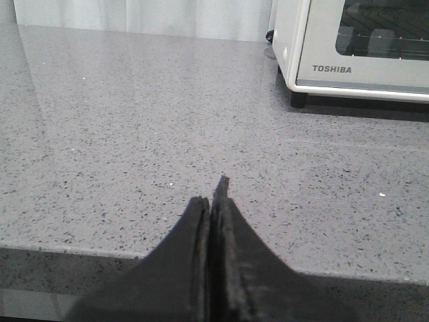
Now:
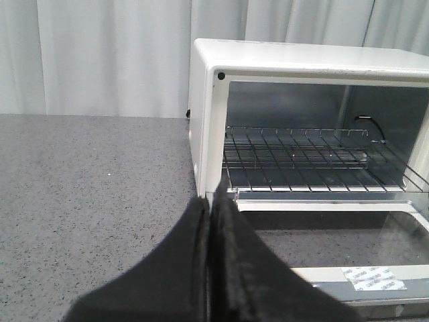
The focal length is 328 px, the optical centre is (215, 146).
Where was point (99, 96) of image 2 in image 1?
[178, 14]
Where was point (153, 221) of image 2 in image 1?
[235, 108]
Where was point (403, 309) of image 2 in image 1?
out of view
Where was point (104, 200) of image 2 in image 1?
[183, 91]
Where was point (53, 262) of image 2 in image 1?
[136, 125]
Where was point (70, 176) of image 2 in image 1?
[149, 73]
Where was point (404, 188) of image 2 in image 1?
out of view
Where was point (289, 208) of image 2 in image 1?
[399, 97]
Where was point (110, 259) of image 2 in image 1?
[192, 129]
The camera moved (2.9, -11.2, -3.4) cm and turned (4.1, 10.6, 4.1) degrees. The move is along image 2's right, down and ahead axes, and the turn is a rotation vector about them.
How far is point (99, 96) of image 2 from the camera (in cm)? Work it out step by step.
Same point in image 1: (178, 14)
Lens distortion: small
With the camera's turn undone = (178, 14) rotated by (-4.1, -10.6, -4.1) degrees = (108, 41)
Parallax in y = 41 − 96 = -55 px
Pixels from centre = 41 − 146 = -105 px
Depth = (focal length × move down − pixels from centre × move ahead) ÷ parallax = (328 × (-11.2) − (-105) × (-3.4)) ÷ (-55) = (-3673.6 − 357) ÷ (-55) = -4030.6 ÷ (-55) = 73.3 cm
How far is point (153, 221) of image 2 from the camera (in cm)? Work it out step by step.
Same point in image 1: (235, 108)
Lens distortion: small
With the camera's turn undone = (235, 108) rotated by (-4.1, -10.6, -4.1) degrees = (172, 132)
Parallax in y = 132 − 221 = -89 px
Pixels from centre = 132 − 146 = -14 px
Depth = (focal length × move down − pixels from centre × move ahead) ÷ parallax = (328 × (-11.2) − (-14) × (-3.4)) ÷ (-89) = (-3673.6 − 47.6) ÷ (-89) = -3721.2 ÷ (-89) = 41.8 cm
